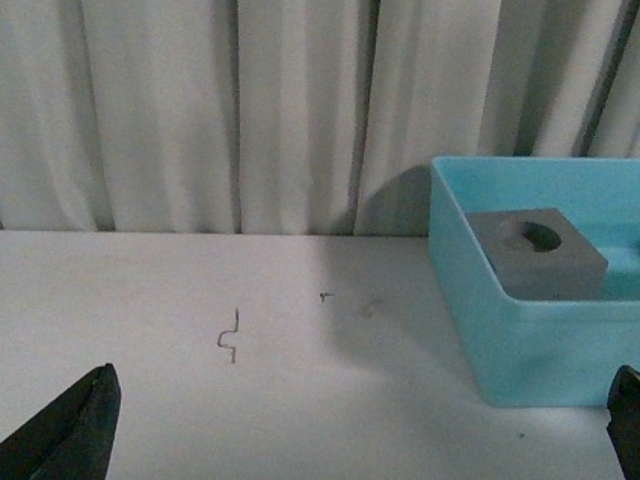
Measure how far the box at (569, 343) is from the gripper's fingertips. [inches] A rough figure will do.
approximately 14 inches
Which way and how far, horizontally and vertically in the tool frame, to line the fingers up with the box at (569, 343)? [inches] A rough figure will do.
right: 7 inches; down: 7 inches
